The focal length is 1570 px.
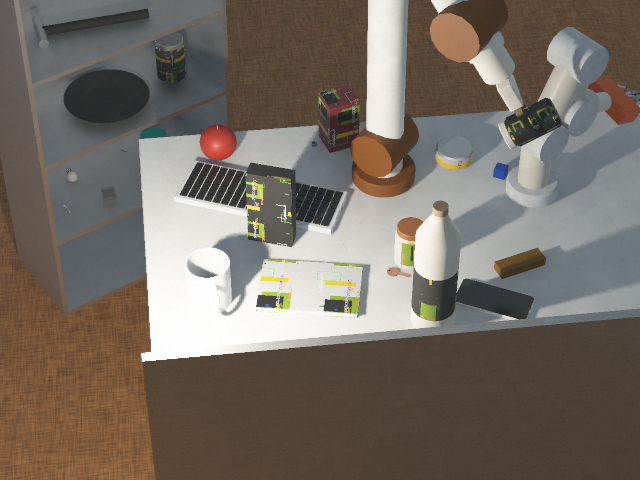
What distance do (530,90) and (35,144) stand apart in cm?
187.3

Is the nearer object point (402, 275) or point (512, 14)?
point (402, 275)

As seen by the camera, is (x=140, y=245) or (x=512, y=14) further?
(x=512, y=14)

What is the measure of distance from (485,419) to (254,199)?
2.207 feet

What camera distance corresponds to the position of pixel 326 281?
10.631 ft

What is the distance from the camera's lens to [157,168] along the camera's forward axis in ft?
11.526

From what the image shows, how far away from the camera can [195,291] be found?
3.152m

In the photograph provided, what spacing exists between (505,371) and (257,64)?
2609 millimetres

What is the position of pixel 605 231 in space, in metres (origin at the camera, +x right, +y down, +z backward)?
(0.612, -0.018, -3.368)

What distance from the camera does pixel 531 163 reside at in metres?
3.363

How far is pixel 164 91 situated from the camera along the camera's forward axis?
4320 millimetres

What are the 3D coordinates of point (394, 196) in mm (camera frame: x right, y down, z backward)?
(163, -95, -3447)

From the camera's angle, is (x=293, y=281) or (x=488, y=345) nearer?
(x=488, y=345)

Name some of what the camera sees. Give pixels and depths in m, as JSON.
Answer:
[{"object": "jar", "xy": [537, 118], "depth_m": 3.117}]

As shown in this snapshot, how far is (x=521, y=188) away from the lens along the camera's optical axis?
134.42 inches

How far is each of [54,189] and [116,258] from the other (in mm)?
312

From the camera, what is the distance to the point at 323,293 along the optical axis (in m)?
3.216

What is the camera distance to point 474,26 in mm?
2912
